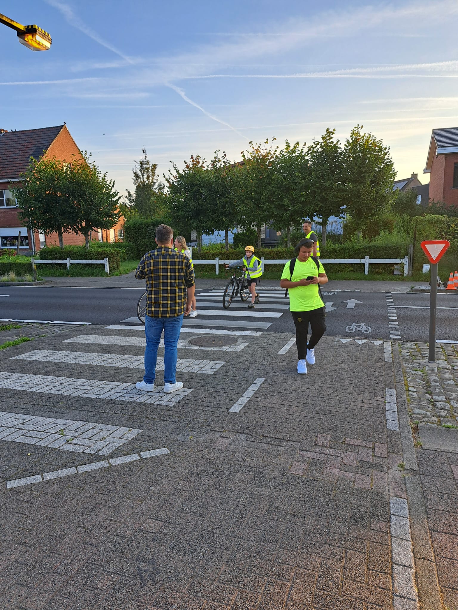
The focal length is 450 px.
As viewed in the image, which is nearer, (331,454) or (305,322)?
(331,454)

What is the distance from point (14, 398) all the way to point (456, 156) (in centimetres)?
3502

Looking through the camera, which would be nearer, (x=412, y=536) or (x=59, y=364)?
(x=412, y=536)

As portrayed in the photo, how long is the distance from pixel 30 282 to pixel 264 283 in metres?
10.7

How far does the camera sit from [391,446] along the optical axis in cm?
423

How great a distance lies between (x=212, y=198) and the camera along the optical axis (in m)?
24.6

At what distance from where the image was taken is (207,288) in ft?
58.2

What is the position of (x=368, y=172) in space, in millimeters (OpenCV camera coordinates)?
(6301, -5992, 20406)

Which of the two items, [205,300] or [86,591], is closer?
[86,591]

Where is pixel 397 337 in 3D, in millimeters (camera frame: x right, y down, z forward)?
(3318, 638, 8938)

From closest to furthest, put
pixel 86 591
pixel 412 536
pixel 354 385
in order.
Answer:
pixel 86 591
pixel 412 536
pixel 354 385

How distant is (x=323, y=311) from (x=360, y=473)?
3102mm

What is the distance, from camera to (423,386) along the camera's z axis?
593 cm

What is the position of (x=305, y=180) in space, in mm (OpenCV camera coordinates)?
(3558, -5792, 21094)

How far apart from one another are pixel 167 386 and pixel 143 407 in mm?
544

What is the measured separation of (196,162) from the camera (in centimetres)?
2578

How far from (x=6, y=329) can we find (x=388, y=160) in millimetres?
17816

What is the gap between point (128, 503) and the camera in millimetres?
3316

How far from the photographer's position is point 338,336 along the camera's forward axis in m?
9.04

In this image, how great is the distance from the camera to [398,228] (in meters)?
22.3

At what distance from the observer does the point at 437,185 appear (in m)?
36.5

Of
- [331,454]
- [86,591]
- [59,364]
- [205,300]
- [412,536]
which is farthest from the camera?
[205,300]

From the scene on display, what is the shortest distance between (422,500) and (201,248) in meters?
24.8
